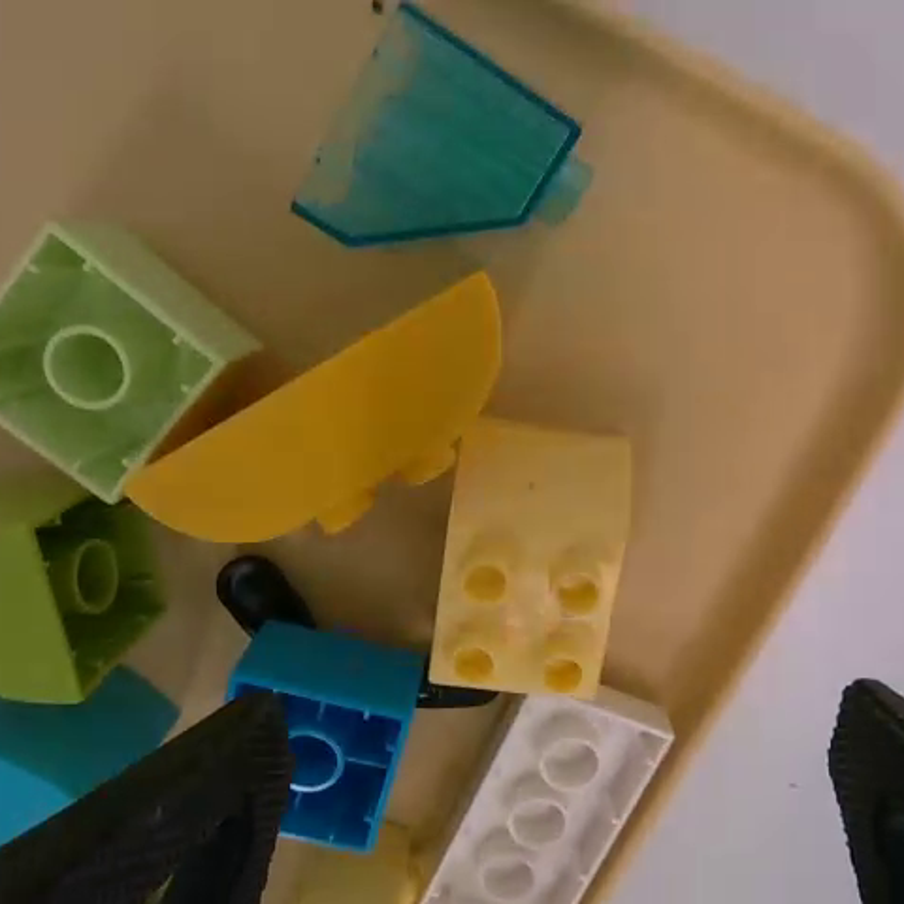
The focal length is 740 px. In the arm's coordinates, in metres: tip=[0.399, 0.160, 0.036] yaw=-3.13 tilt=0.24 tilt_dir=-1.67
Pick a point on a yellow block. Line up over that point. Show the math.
Yellow block: at (535, 554)
Spot straight below the gripper: (557, 598)
Error right in the picture: about -0.004 m
Error up in the picture: about 0.008 m
Picture right, in the arm's axes = (cos(yaw), sin(yaw)) = (cos(-3.13), sin(-3.13)) = (-1.000, -0.012)
Picture up, in the arm's axes = (-sin(yaw), cos(yaw)) = (0.012, -1.000)
Move = error right * picture right + error up * picture up = -0.004 * (-1.000, -0.012) + 0.008 * (0.012, -1.000) = (0.004, -0.008) m
Target = tip + move = (0.399, 0.160) + (0.004, -0.008) = (0.403, 0.152) m
Length of the move = sqrt(0.004^2 + (-0.008)^2) = 0.009 m
Already lined up (within 0.02 m)? 0.009 < 0.02, so yes
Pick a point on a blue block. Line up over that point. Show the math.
Blue block: at (328, 731)
Spot straight below the gripper: (557, 598)
Error right in the picture: about -0.040 m
Error up in the picture: about -0.022 m
Picture right, in the arm's axes = (cos(yaw), sin(yaw)) = (cos(-3.13), sin(-3.13)) = (-1.000, -0.012)
Picture up, in the arm's axes = (-sin(yaw), cos(yaw)) = (0.012, -1.000)
Move = error right * picture right + error up * picture up = -0.040 * (-1.000, -0.012) + (-0.022) * (0.012, -1.000) = (0.040, 0.022) m
Target = tip + move = (0.399, 0.160) + (0.040, 0.022) = (0.439, 0.182) m
Length of the move = sqrt(0.040^2 + 0.022^2) = 0.046 m
Already lined up (within 0.02 m)? 0.046 >= 0.02, so no
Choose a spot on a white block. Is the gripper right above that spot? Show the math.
White block: at (548, 801)
Spot straight below the gripper: (557, 598)
Error right in the picture: about -0.002 m
Error up in the picture: about -0.052 m
Picture right, in the arm's axes = (cos(yaw), sin(yaw)) = (cos(-3.13), sin(-3.13)) = (-1.000, -0.012)
Picture up, in the arm's axes = (-sin(yaw), cos(yaw)) = (0.012, -1.000)
Move = error right * picture right + error up * picture up = -0.002 * (-1.000, -0.012) + (-0.052) * (0.012, -1.000) = (0.001, 0.052) m
Target = tip + move = (0.399, 0.160) + (0.001, 0.052) = (0.400, 0.212) m
Length of the move = sqrt(0.001^2 + 0.052^2) = 0.052 m
Lined up (within 0.02 m)? 0.052 >= 0.02, so no
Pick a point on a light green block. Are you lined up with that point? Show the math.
Light green block: at (95, 360)
Spot straight below the gripper: (557, 598)
Error right in the picture: about -0.074 m
Error up in the picture: about 0.044 m
Picture right, in the arm's axes = (cos(yaw), sin(yaw)) = (cos(-3.13), sin(-3.13)) = (-1.000, -0.012)
Picture up, in the arm's axes = (-sin(yaw), cos(yaw)) = (0.012, -1.000)
Move = error right * picture right + error up * picture up = -0.074 * (-1.000, -0.012) + 0.044 * (0.012, -1.000) = (0.075, -0.043) m
Target = tip + move = (0.399, 0.160) + (0.075, -0.043) = (0.474, 0.117) m
Length of the move = sqrt(0.075^2 + (-0.043)^2) = 0.086 m
Lined up (within 0.02 m)? 0.086 >= 0.02, so no
